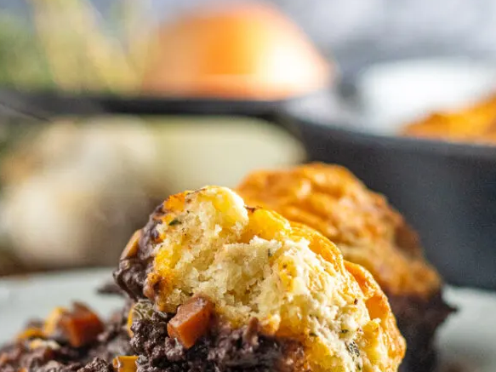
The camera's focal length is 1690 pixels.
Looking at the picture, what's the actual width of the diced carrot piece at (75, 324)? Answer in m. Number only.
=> 0.012
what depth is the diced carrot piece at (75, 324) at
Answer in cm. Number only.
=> 49.5
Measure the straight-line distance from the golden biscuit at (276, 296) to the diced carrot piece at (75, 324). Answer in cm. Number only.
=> 9.6
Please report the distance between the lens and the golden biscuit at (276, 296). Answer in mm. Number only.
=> 417
